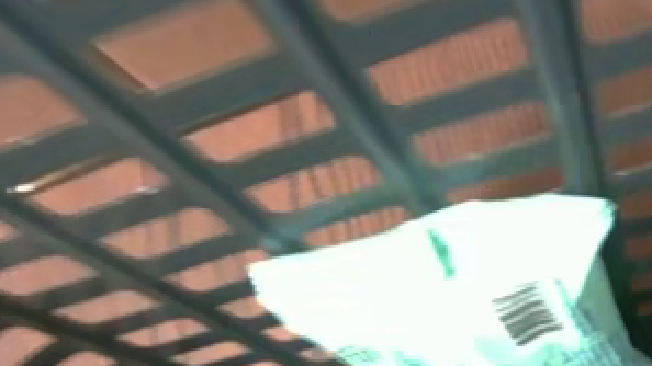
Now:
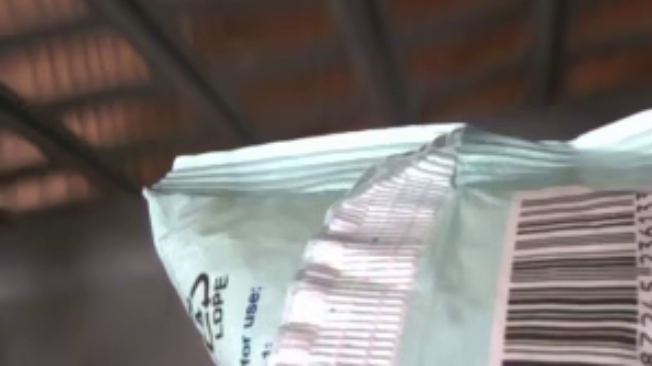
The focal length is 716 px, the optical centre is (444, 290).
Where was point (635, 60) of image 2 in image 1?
out of view
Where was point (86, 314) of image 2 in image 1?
out of view
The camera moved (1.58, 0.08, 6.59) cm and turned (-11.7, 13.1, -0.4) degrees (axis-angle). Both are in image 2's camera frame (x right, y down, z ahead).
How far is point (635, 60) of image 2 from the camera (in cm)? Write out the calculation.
In image 1: out of view, so can't triangulate
Depth ≈ 15.1 cm
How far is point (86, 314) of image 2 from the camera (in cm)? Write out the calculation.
In image 1: out of view, so can't triangulate
Depth ≈ 19.4 cm
